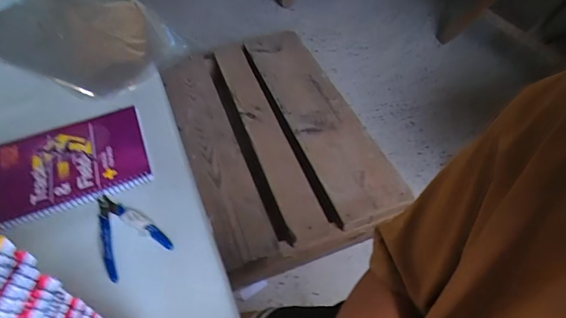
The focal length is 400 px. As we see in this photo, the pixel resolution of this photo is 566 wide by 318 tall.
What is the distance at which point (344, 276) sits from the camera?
4.175ft

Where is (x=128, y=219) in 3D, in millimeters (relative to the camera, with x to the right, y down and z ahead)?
(-181, 71, 468)

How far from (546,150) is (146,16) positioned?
0.753m

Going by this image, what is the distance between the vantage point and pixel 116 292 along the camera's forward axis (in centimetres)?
41.2

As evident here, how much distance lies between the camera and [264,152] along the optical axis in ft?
4.740

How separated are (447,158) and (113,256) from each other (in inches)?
55.81

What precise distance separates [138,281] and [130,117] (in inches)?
10.02

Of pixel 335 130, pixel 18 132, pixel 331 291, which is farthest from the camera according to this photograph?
pixel 335 130

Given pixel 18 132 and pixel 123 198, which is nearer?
pixel 123 198

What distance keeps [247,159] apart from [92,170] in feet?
2.918

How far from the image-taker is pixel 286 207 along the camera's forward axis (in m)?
1.259

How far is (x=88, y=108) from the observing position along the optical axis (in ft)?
1.983

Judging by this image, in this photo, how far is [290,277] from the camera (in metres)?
1.273

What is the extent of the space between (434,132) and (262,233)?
0.881m

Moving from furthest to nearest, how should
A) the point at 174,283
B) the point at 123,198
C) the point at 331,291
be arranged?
1. the point at 331,291
2. the point at 123,198
3. the point at 174,283

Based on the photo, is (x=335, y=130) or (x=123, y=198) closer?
(x=123, y=198)

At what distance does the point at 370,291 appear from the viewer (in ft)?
1.142

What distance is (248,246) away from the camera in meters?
1.148

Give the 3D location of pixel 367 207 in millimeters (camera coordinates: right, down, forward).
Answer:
(258, 147, 1216)

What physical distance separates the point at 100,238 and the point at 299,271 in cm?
90.7

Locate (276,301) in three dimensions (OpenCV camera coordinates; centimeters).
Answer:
(-2.1, 44.1, 123.6)

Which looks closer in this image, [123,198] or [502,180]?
[502,180]

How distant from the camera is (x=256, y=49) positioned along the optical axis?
1764 mm
